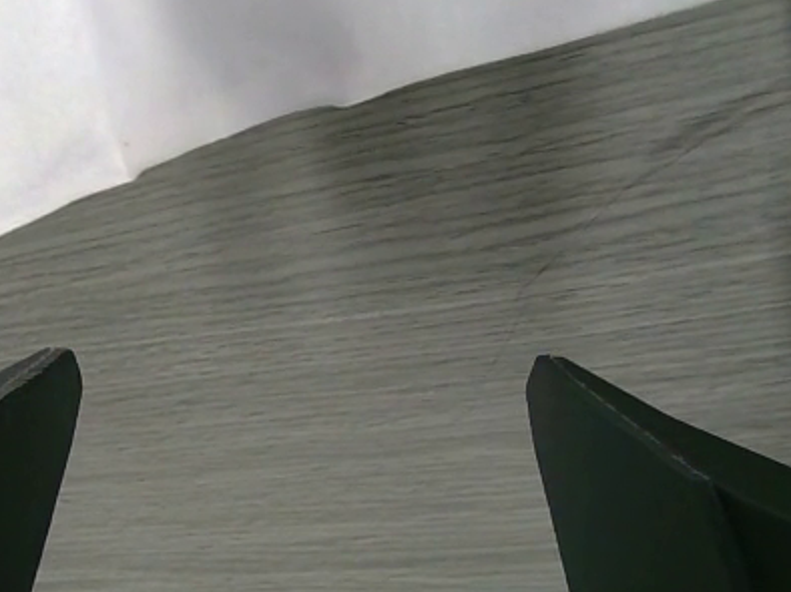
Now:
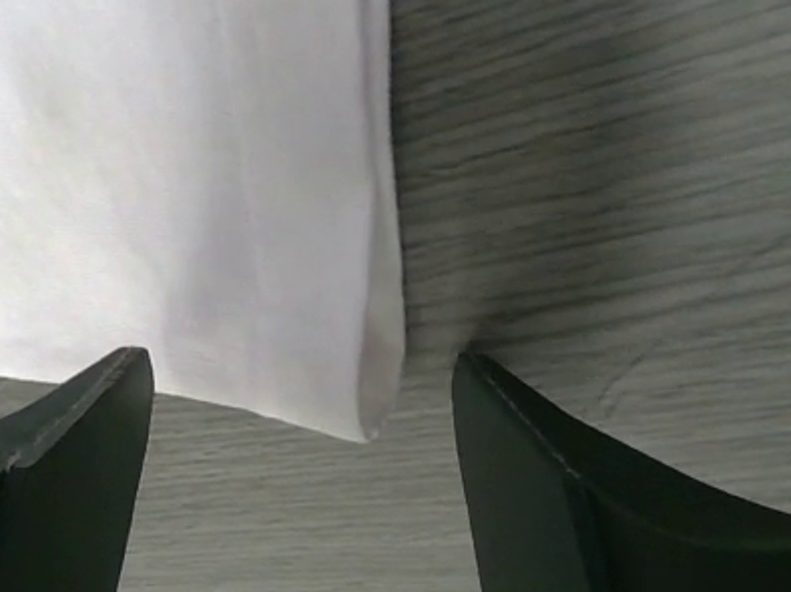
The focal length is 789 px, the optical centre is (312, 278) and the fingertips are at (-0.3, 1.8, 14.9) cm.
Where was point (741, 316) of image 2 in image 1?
[614, 235]
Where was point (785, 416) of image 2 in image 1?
[644, 313]
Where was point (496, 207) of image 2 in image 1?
[450, 149]
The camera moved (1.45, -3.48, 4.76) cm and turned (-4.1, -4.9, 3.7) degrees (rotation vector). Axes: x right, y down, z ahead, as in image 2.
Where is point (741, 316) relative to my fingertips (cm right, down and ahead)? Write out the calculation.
Match in image 1: (614, 235)
Lens distortion: small
With the camera's turn undone = (614, 235) rotated by (4.1, 4.9, -3.7) degrees = (691, 153)
Disparity in y = 153 - 316 = -163 px
Pixels from centre = 153 - 278 = -125 px
Depth = (focal length × move down - pixels from centre × move ahead) / disparity = (789 × (-3.48) - (-125) × 4.76) / (-163) = (-2745.72 - (-595)) / (-163) = -2150.72 / (-163) = 13.2 cm
Right of the camera = (x - centre x) × depth / focal length = (741 - 312) × 13.2 / 789 = 7.2 cm
Down from the camera = (y - centre y) × depth / focal length = (316 - 278) × 13.2 / 789 = 0.6 cm
From the fingertips = (right, down, depth) - fingertips = (7.2, 0.6, 13.2) - (-0.3, 1.8, 14.9) = (7.5, -1.2, -1.7) cm
Would closing now pinch that exact spot? no
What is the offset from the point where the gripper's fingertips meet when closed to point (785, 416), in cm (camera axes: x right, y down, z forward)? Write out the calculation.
Match in image 1: (644, 313)
Lens distortion: small
With the camera's turn undone = (644, 313) rotated by (4.1, 4.9, -3.7) degrees = (727, 232)
Disparity in y = 232 - 416 = -184 px
Pixels from centre = 232 - 278 = -46 px
Depth = (focal length × move down - pixels from centre × move ahead) / disparity = (789 × (-3.48) - (-46) × 4.76) / (-184) = (-2745.72 - (-218.96)) / (-184) = -2526.76 / (-184) = 13.7 cm
Right of the camera ≈ 8.3 cm
Down from the camera ≈ 2.5 cm
From the fingertips = (right, down, depth) - fingertips = (8.3, 2.5, 13.7) - (-0.3, 1.8, 14.9) = (8.6, 0.7, -1.2) cm
Would closing now pinch that exact spot? no
